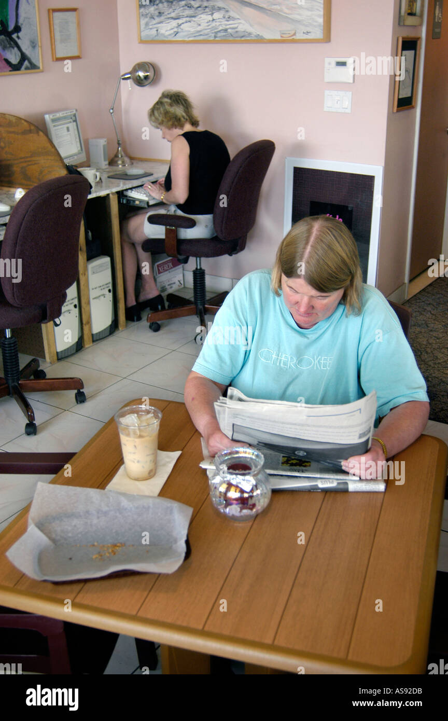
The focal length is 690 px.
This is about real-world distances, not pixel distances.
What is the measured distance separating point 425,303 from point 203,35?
205cm

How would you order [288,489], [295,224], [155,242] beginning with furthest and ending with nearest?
[155,242], [295,224], [288,489]

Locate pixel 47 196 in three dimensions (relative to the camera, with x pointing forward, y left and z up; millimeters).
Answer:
(2434, 623, 579)

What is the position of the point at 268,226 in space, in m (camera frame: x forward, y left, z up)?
(4.08, -0.26, 0.80)

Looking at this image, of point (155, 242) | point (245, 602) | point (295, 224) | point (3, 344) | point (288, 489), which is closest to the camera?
point (245, 602)

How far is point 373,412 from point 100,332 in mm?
2631

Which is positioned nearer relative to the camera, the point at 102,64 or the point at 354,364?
the point at 354,364

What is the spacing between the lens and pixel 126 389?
3119 mm

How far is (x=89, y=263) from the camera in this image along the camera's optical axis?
11.5 feet

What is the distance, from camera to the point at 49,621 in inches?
45.0

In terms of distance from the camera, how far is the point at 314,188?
380cm

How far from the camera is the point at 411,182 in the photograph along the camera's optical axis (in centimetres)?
394

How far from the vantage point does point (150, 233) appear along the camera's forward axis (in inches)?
145

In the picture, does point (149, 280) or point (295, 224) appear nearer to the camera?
point (295, 224)

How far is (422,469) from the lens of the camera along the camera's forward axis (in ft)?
4.41

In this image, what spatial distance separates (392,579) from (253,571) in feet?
0.70

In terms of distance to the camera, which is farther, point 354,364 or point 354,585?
point 354,364

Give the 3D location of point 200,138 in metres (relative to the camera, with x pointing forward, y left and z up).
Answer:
(3.40, 0.11, 1.10)

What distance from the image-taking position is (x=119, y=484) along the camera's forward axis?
1275 mm

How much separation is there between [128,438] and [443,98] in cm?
390

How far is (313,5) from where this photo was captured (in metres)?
3.42

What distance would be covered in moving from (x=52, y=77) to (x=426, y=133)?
7.18 feet

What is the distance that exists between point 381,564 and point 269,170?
3.16 m
